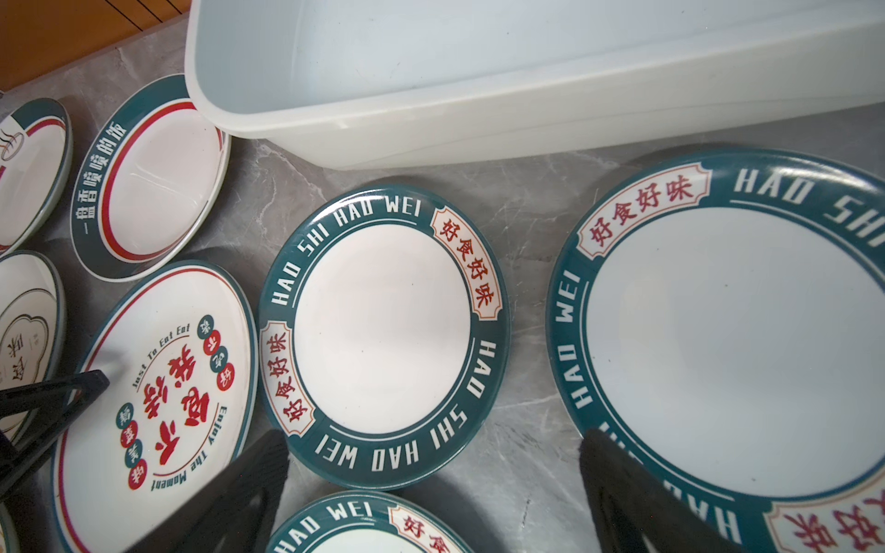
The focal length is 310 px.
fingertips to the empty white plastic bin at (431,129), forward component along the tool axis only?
0.116m.

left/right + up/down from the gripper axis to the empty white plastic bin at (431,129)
Right 0.002m and up 0.075m.

